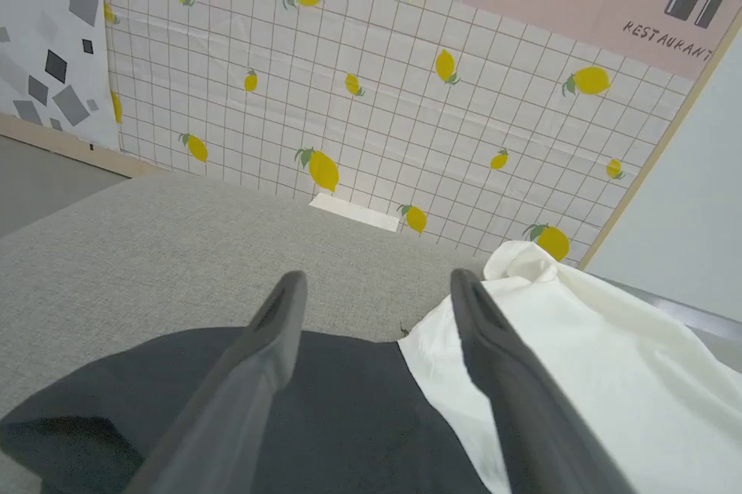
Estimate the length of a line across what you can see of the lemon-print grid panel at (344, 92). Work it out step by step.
Real size ≈ 117.0 cm
Edge pixels: (107, 28), (636, 173)
Size in the image = √((636 − 107)² + (173 − 28)²) = 549 px
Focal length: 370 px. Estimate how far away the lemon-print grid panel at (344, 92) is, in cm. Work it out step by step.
Distance = focal length × real size ÷ size in the image = 370 × 117.0 ÷ 549 = 78.9 cm
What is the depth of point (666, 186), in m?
0.883
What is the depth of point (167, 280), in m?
0.266
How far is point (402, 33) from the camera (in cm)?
70.0
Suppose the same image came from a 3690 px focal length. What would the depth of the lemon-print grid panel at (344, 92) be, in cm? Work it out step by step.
Distance = focal length × real size ÷ size in the image = 3690 × 117.0 ÷ 549 = 786.4 cm
